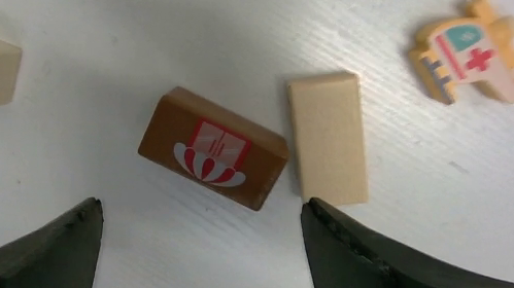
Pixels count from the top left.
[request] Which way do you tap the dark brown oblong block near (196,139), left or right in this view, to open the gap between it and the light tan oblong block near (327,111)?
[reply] left
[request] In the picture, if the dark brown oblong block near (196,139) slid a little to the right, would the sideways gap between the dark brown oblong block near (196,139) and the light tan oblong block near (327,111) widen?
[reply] no
